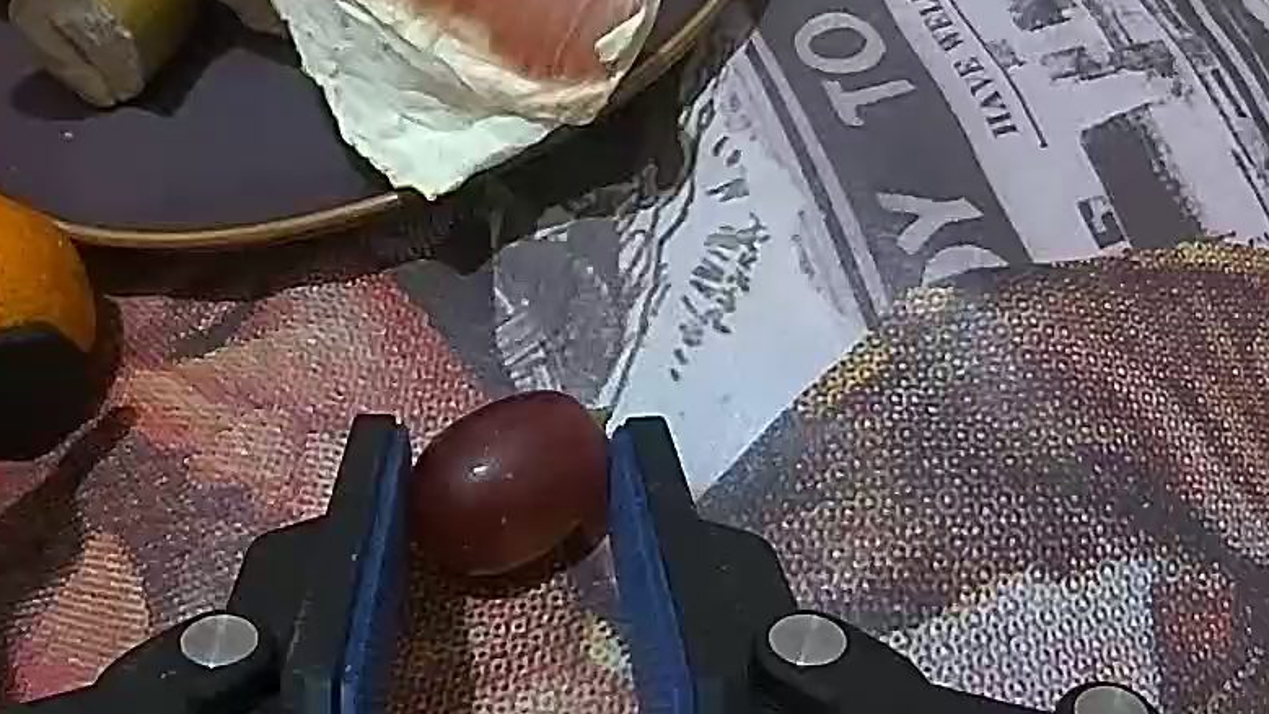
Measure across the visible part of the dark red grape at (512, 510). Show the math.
Real span ≈ 2.2 cm
Edges: (496, 400), (523, 576)
Span in pixels = √((523 - 496)² + (576 - 400)²) = 178 px
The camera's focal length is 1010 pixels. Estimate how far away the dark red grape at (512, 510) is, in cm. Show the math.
Distance = focal length × real span / span in pixels = 1010 × 2.2 / 178 = 12.5 cm
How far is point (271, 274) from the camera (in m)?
0.160
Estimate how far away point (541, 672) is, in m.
0.111
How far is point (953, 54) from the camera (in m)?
0.159
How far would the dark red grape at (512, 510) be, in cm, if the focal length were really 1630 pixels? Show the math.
Distance = focal length × real span / span in pixels = 1630 × 2.2 / 178 = 20.1 cm
